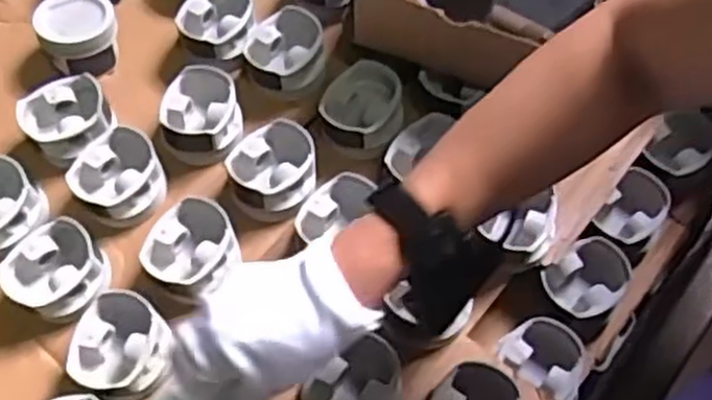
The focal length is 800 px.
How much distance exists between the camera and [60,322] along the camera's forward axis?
0.660 m

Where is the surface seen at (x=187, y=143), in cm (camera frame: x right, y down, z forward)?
(-14.8, -4.9, 69.5)

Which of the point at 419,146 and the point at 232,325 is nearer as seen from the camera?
the point at 232,325

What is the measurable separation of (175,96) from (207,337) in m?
0.308

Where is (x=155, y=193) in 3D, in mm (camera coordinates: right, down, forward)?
(-174, -5, 687)

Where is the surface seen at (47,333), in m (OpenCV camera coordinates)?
(-0.256, 0.111, 0.658)

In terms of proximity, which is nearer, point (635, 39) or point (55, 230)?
point (635, 39)

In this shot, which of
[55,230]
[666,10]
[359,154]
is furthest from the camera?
[359,154]

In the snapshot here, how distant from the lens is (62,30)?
745mm

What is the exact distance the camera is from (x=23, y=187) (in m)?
0.673

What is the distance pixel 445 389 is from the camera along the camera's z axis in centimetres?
59.2

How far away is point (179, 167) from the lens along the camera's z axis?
72.2 centimetres

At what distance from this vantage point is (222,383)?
486mm

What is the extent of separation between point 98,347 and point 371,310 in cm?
26.4

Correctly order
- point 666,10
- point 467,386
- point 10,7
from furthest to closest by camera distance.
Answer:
1. point 10,7
2. point 467,386
3. point 666,10

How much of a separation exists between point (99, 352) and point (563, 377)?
1.213ft

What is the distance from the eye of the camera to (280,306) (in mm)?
479

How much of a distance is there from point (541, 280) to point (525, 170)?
0.239 m

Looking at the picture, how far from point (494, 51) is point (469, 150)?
0.664 feet

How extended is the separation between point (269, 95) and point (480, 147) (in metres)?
0.343

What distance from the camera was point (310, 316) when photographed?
0.472 meters

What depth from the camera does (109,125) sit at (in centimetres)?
70.9
